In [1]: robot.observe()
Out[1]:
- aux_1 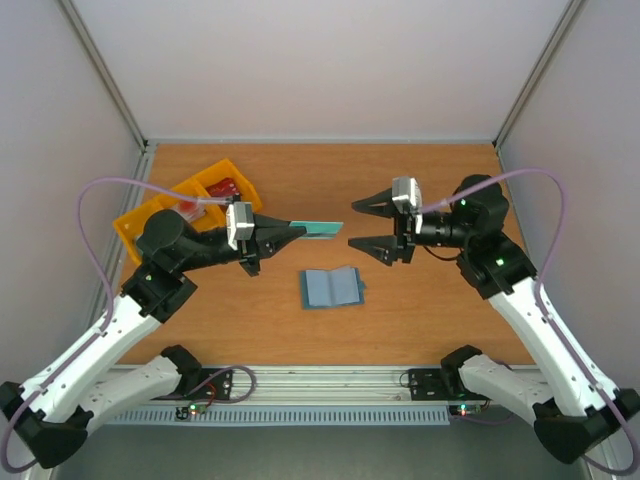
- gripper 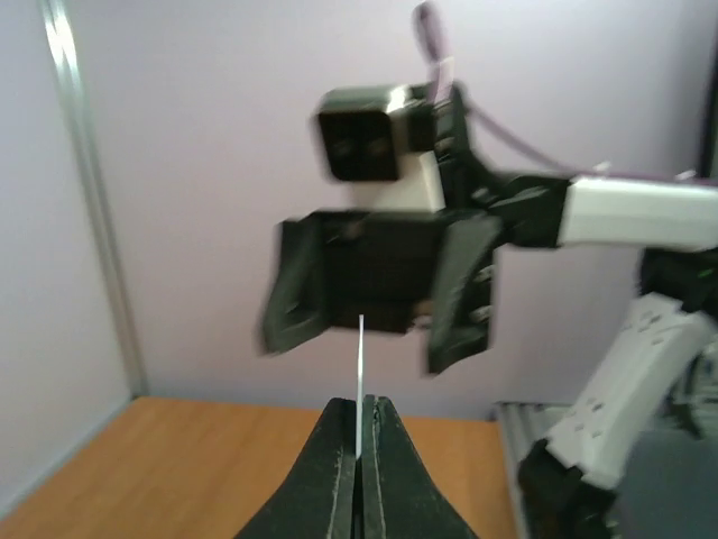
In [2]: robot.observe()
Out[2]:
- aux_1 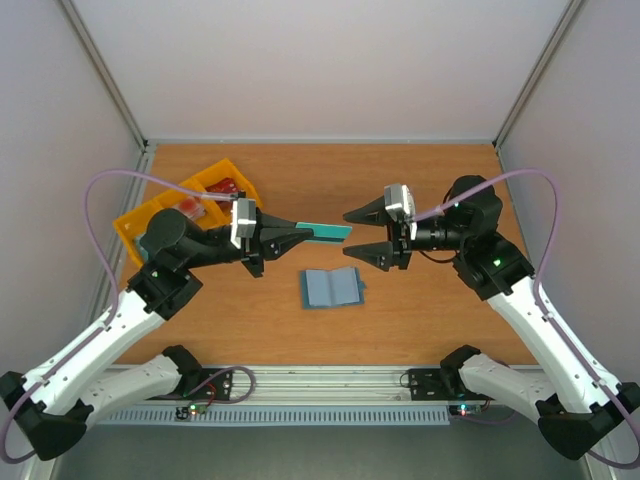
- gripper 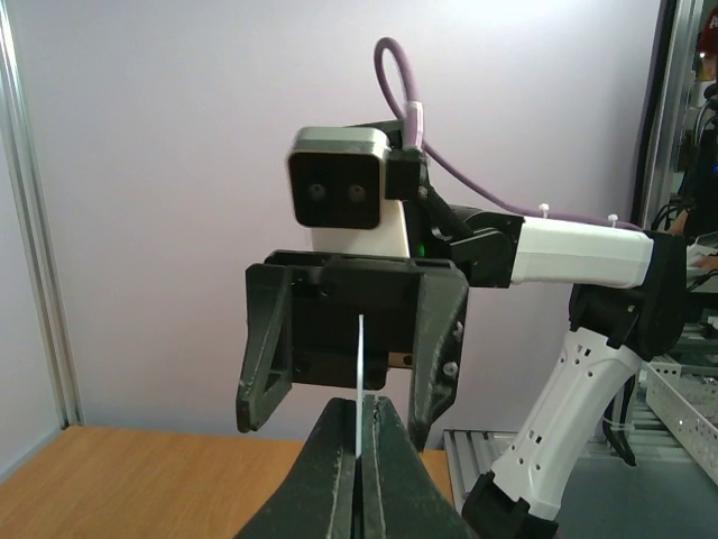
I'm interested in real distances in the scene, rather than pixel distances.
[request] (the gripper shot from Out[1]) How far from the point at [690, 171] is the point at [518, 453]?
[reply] ~490 mm
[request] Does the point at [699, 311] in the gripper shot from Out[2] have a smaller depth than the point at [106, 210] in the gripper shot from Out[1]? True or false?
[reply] False
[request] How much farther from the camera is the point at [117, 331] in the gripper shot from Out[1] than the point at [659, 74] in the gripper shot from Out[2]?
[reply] 259 mm
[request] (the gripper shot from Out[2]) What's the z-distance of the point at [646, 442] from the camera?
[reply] ~761 mm
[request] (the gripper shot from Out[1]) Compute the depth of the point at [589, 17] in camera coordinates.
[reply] ~594 mm
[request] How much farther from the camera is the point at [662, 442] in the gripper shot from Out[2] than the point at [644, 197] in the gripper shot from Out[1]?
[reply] 406 mm
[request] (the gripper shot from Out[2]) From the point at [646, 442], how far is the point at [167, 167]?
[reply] ~944 mm
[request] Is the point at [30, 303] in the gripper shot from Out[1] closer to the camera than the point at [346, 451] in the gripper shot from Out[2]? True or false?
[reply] False
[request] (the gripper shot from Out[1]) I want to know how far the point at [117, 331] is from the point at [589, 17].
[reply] ~964 mm
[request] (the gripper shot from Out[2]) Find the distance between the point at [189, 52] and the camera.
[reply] ~667 mm
